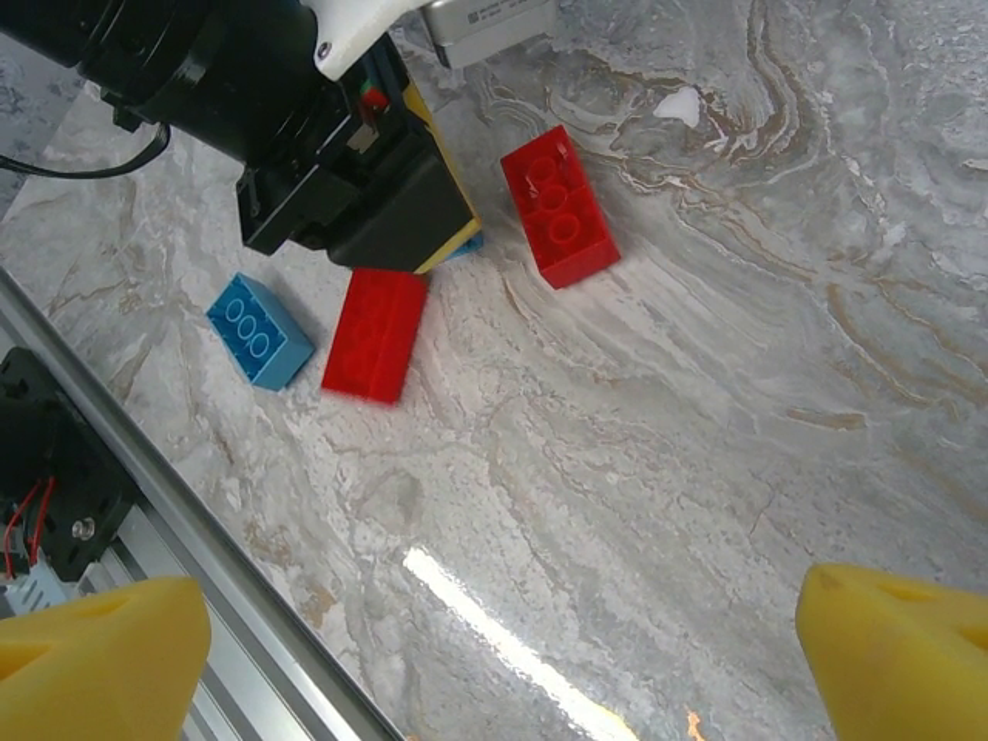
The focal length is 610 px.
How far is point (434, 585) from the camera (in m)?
0.26
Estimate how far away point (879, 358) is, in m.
0.21
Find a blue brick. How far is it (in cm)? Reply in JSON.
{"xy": [263, 335], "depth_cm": 31.7}
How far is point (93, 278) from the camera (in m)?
0.44
